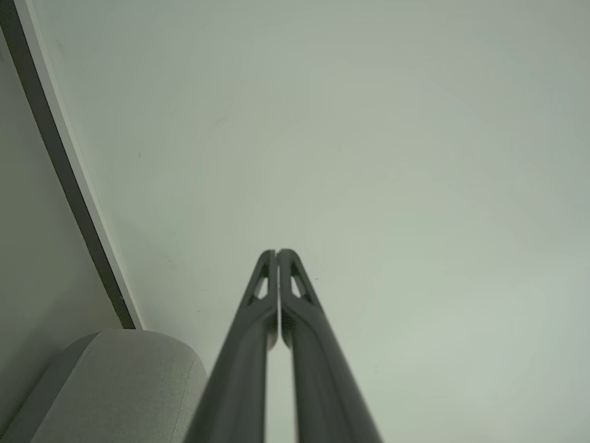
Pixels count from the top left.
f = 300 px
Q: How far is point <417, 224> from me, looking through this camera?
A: 725 mm.
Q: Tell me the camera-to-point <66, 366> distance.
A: 568 mm.
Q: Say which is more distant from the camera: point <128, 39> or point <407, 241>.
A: Point <407, 241>.
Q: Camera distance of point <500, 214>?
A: 717 mm.
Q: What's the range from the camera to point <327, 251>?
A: 756 mm.
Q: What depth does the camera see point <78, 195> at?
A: 648 mm.
